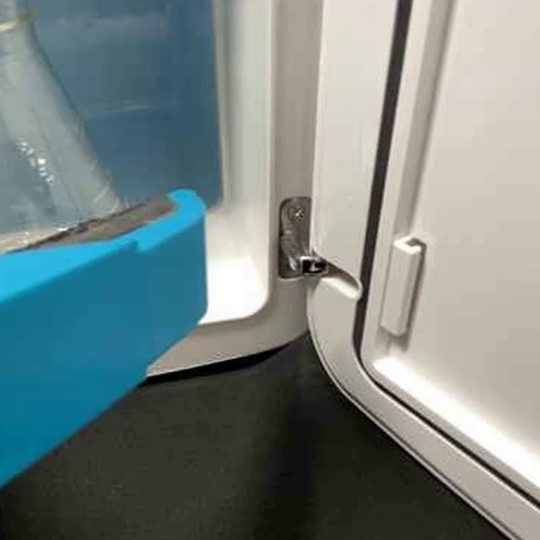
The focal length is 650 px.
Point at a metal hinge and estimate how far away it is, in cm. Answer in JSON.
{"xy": [296, 257], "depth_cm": 23.4}
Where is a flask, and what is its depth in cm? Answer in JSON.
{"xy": [20, 171], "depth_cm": 23.0}
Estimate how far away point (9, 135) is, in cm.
22.6
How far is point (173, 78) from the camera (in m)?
0.41
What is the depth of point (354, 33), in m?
0.18
